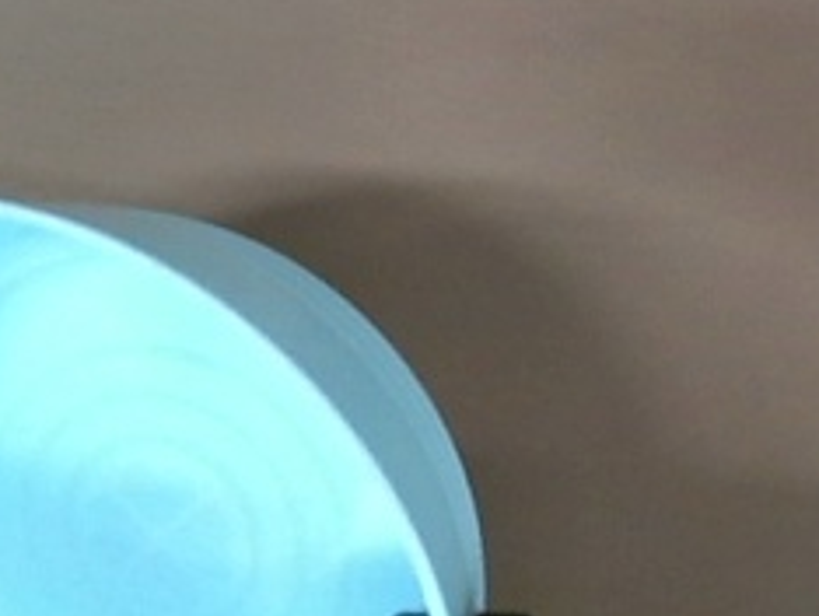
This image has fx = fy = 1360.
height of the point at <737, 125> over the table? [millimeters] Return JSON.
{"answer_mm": 0}
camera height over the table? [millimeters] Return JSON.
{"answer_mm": 204}
